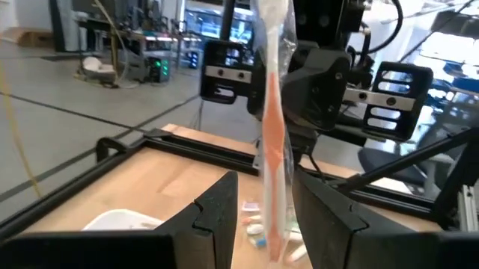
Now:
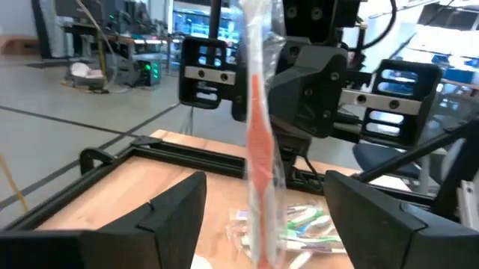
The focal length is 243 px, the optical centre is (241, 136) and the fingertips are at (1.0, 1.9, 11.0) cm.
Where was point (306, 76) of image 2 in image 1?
[314, 75]
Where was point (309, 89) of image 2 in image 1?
[316, 87]
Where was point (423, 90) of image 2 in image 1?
[417, 90]
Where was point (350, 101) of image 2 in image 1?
[353, 98]
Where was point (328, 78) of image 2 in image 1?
[333, 77]
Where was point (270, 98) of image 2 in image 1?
[283, 92]
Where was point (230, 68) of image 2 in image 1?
[247, 68]
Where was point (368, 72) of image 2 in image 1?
[371, 74]
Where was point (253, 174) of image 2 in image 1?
[267, 152]
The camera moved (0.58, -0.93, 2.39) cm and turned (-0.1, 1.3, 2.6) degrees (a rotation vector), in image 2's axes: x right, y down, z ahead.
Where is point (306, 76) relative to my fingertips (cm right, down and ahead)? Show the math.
Match in image 1: (314, 75)
Lens distortion: small
Without the rotation = (314, 75) rotated by (0.1, -1.3, -2.6) degrees = (305, 72)
Shift in y = 72 - 76 = -4 px, too small to triangulate
Depth ≈ 14.6 cm
Right of the camera = (x - centre x) · depth / focal length = (306 - 241) · 14.6 / 243 = 3.9 cm
Down from the camera = (y - centre y) · depth / focal length = (76 - 136) · 14.6 / 243 = -3.6 cm
From the fingertips = (right, down, depth) - fingertips = (3.9, -3.6, 14.6) - (1.0, 1.9, 11.0) = (2.9, -5.5, 3.6) cm
Would closing now pinch that exact spot? no
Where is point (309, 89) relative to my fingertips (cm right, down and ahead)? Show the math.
Match in image 1: (316, 87)
Lens distortion: small
Without the rotation = (316, 87) rotated by (0.1, -1.3, -2.6) degrees = (308, 84)
Shift in y = 84 - 89 = -5 px, too small to triangulate
Depth ≈ 16.4 cm
Right of the camera = (x - centre x) · depth / focal length = (309 - 241) · 16.4 / 243 = 4.6 cm
Down from the camera = (y - centre y) · depth / focal length = (89 - 136) · 16.4 / 243 = -3.2 cm
From the fingertips = (right, down, depth) - fingertips = (4.6, -3.2, 16.4) - (1.0, 1.9, 11.0) = (3.6, -5.1, 5.4) cm
Would closing now pinch that exact spot? no
